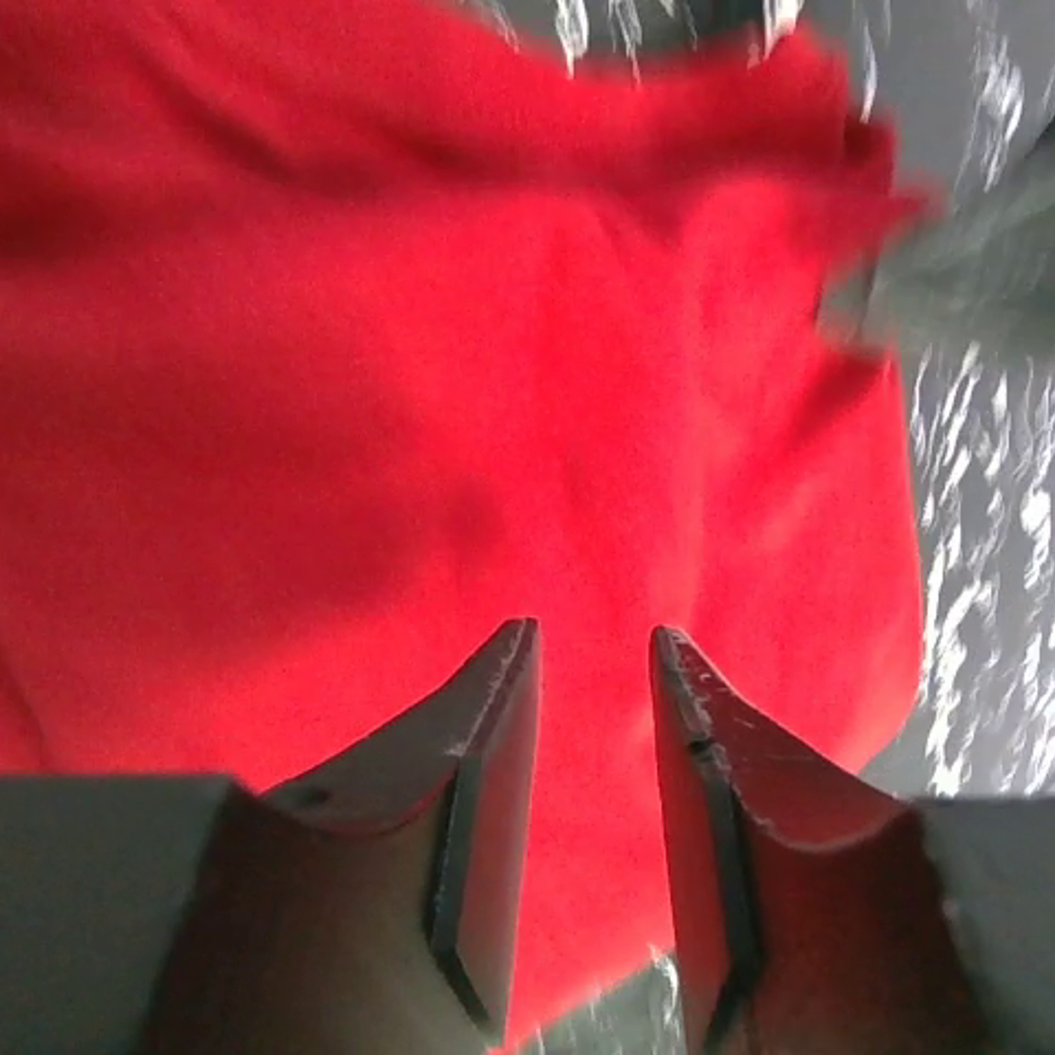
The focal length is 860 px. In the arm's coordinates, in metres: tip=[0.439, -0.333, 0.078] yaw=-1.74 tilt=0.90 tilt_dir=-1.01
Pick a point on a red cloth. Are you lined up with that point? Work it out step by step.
Red cloth: pixel (341, 339)
Going straight down, the gripper lands at: (461, 582)
Gap right in the picture ≈ -0.022 m
Gap up in the picture ≈ 0.050 m
Picture right, in the arm's axes = (cos(yaw), sin(yaw)) = (cos(-1.74), sin(-1.74)) = (-0.168, -0.986)
Picture up, in the arm's axes = (-sin(yaw), cos(yaw)) = (0.986, -0.168)
Move = gap right × picture right + gap up × picture up = -0.022 × (-0.168, -0.986) + 0.050 × (0.986, -0.168) = (0.053, 0.013) m
Target = tip + move = (0.439, -0.333) + (0.053, 0.013) = (0.492, -0.320) m
Length of the move = √(0.053² + 0.013²) = 0.055 m
Lined up (within 0.02 m)? 0.055 ≥ 0.02, so no
